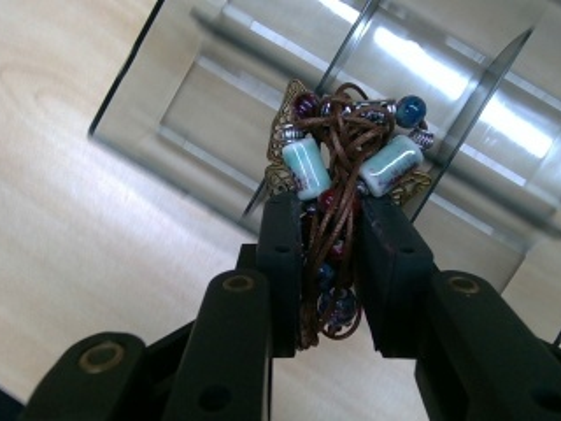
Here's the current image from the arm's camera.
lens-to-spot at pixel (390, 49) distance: 0.169 metres
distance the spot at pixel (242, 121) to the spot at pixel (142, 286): 0.094 metres
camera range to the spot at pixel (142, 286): 0.189 metres
